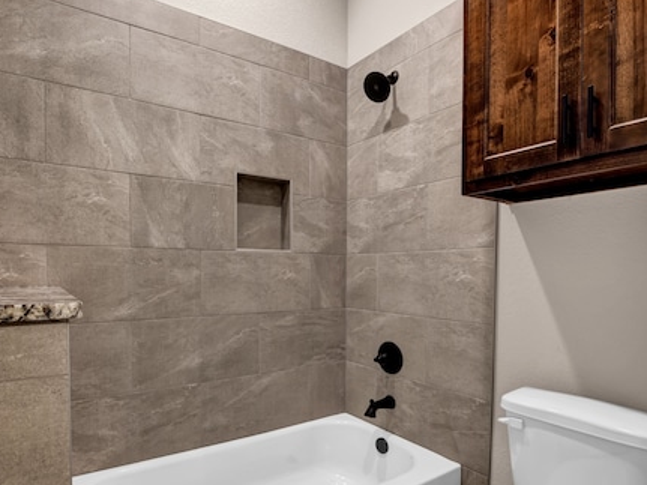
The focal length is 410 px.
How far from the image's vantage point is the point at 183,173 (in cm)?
183

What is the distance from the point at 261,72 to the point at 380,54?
2.07ft

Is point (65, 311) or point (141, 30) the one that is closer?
point (65, 311)

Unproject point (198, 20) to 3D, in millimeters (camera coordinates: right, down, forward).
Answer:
(-581, -1016, 1909)

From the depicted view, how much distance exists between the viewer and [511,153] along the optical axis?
1.32 meters

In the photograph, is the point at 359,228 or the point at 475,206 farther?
the point at 359,228

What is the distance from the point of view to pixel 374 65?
2.29 meters

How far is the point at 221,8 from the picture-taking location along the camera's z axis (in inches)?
78.3

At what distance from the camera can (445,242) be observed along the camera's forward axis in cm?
192

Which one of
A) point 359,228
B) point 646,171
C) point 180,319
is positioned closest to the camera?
point 646,171

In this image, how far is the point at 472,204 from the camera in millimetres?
1832

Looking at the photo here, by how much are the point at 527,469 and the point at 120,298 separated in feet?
5.32

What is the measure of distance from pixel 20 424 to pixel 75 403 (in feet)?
2.63

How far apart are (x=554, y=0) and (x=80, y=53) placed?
162cm

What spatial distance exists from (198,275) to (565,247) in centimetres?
146

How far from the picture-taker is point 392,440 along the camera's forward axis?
2028mm

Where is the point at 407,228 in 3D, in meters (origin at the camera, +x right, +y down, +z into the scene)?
(0.39, -0.06, 2.07)

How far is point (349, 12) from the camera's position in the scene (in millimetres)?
2456

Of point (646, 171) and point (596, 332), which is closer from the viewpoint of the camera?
point (646, 171)

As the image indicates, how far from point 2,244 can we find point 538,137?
5.90ft

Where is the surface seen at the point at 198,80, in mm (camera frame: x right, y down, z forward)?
(-580, -742, 1896)

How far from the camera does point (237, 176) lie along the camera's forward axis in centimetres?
205

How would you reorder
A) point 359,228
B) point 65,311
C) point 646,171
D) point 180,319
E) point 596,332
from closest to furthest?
point 65,311, point 646,171, point 596,332, point 180,319, point 359,228
